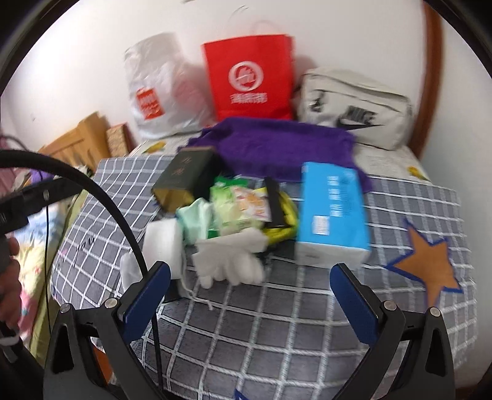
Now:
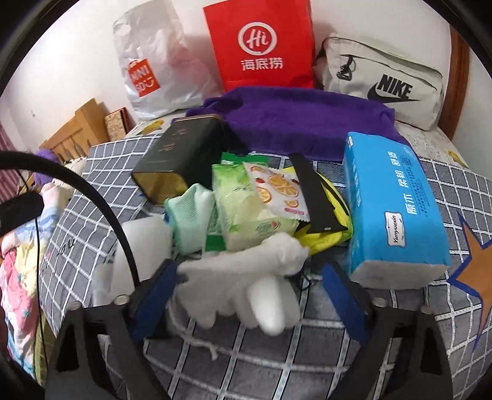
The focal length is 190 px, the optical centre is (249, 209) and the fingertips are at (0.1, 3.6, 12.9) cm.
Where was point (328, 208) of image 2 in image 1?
[281, 214]
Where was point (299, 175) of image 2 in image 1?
[269, 192]
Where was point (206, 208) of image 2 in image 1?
[207, 214]
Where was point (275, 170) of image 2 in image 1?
[250, 191]
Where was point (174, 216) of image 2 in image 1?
[184, 219]
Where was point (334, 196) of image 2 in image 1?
[288, 206]
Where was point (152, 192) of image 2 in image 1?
[164, 202]
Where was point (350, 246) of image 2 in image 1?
[296, 238]
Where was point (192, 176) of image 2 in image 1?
[196, 192]
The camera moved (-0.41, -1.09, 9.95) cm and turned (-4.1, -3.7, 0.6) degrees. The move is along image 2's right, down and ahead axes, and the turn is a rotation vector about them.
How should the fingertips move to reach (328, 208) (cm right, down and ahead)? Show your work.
Match in image 1: (281, 214)
Lens distortion: too large to triangulate
Estimated depth ≈ 14.6 cm
Right of the camera ≈ 6.5 cm
Down from the camera ≈ -0.1 cm
From the fingertips = (right, down, depth) - fingertips = (6.5, -0.1, 14.6) - (0.1, 3.6, 12.9) = (6.4, -3.7, 1.7) cm
Between the fingers? no
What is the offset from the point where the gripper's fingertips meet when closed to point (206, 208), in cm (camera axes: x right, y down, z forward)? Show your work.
Match in image 1: (207, 214)
Lens distortion: too large to triangulate
Estimated depth ≈ 17.0 cm
Right of the camera = (x - centre x) · depth / focal length = (206 - 249) · 17.0 / 190 = -3.8 cm
Down from the camera = (y - centre y) · depth / focal length = (208 - 209) · 17.0 / 190 = -0.1 cm
From the fingertips = (right, down, depth) - fingertips = (-3.8, -0.1, 17.0) - (0.1, 3.6, 12.9) = (-3.9, -3.7, 4.1) cm
Between the fingers? no
